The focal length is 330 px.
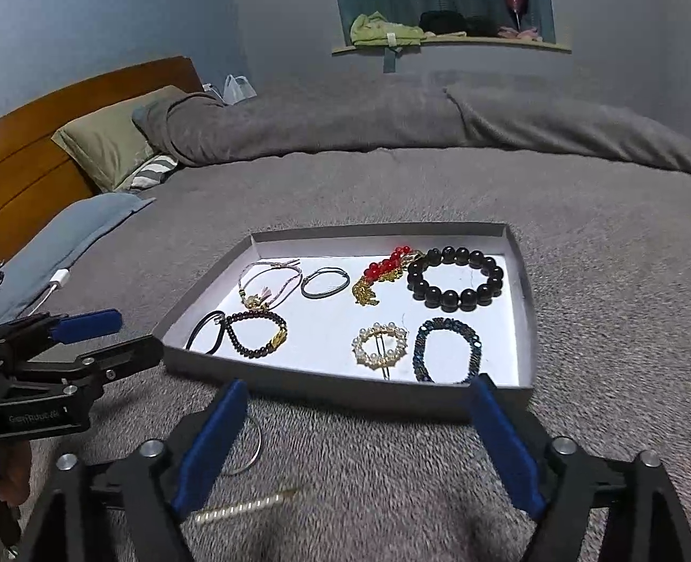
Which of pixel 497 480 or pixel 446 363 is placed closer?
pixel 497 480

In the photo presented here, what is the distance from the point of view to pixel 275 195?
0.583 m

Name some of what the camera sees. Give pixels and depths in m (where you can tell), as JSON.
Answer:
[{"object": "wooden headboard", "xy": [27, 169]}, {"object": "pearl hair clip", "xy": [246, 507], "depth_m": 0.145}, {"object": "shelf", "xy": [445, 39], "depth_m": 1.654}]

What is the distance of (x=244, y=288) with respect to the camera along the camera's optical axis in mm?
351

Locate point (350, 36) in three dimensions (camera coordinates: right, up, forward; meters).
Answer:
(0.023, 1.667, 1.799)

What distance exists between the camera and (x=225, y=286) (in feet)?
1.141

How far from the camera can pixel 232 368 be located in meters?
0.212

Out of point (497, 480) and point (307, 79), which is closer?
point (497, 480)

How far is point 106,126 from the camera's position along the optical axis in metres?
0.907

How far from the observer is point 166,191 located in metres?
0.834

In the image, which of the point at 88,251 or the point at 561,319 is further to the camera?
the point at 88,251

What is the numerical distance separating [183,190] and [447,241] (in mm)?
743

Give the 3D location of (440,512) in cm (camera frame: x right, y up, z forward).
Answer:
(4.7, -11.6, 13.0)

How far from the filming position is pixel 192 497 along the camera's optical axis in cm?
6.2

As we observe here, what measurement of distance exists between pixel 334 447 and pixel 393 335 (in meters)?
0.100

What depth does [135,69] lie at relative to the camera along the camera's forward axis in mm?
1127

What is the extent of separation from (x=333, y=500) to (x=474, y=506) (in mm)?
74

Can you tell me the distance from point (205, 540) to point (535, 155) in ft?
2.452
